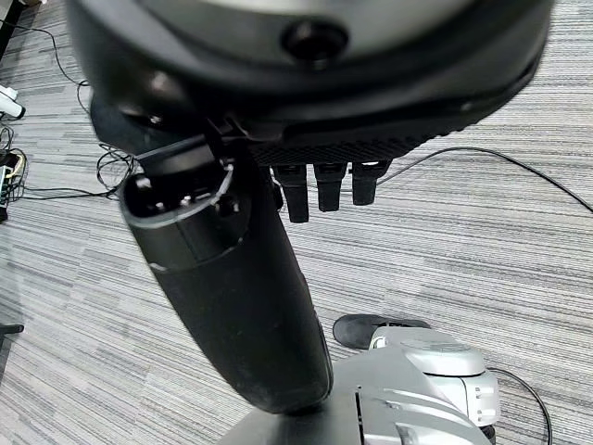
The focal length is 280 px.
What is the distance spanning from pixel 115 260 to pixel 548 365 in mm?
1067

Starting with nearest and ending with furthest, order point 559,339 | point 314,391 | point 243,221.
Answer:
1. point 243,221
2. point 314,391
3. point 559,339

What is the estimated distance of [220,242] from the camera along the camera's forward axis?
0.060m

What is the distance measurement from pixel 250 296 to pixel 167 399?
0.794 meters

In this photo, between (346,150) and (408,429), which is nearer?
(346,150)

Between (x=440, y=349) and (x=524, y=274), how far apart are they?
33.5 cm

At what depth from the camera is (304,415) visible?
10.7 cm

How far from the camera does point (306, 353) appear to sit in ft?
0.275

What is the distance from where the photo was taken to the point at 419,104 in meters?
0.049

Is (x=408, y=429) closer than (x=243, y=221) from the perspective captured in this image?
No

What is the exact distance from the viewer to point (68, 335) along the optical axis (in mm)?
879

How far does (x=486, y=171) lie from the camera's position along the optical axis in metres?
0.562

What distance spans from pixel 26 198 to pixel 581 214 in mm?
1766

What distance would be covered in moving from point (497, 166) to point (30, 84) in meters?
1.983

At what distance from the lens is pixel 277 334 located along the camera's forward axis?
0.075m

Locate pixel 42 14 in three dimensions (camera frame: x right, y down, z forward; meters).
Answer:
(-1.337, -1.150, 1.456)

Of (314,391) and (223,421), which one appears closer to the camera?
(314,391)

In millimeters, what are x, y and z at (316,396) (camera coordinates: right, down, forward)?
(7, 56, 95)

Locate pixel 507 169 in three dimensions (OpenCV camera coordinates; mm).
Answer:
(417, -121, 549)

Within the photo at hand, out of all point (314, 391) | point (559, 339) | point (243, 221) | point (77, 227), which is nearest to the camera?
point (243, 221)

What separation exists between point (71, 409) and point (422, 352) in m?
1.004

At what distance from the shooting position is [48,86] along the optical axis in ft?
4.211

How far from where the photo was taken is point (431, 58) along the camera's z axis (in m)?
0.042
